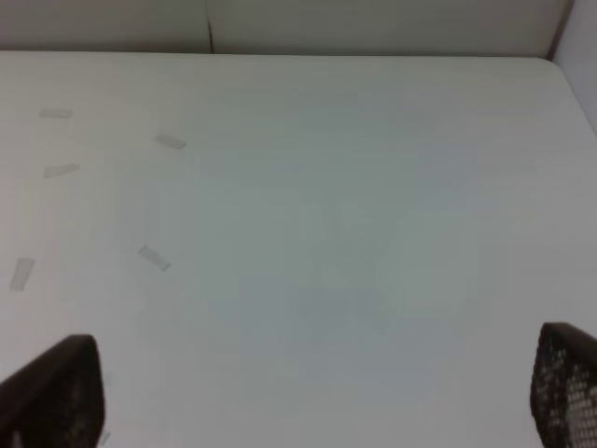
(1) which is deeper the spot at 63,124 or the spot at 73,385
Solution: The spot at 63,124, it's more distant.
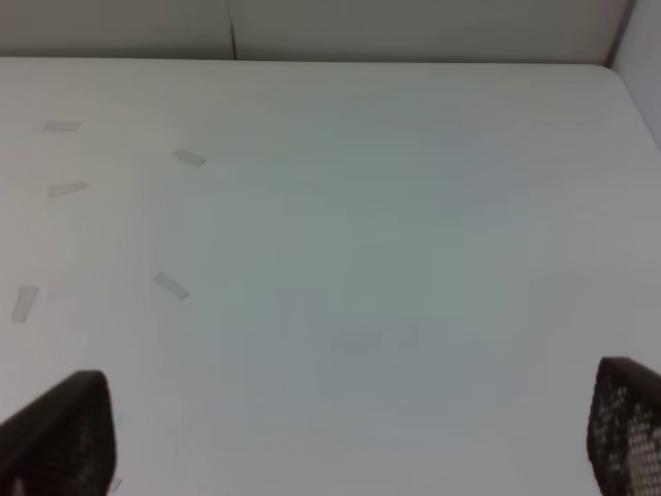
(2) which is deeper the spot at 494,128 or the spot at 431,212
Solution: The spot at 494,128, it's more distant.
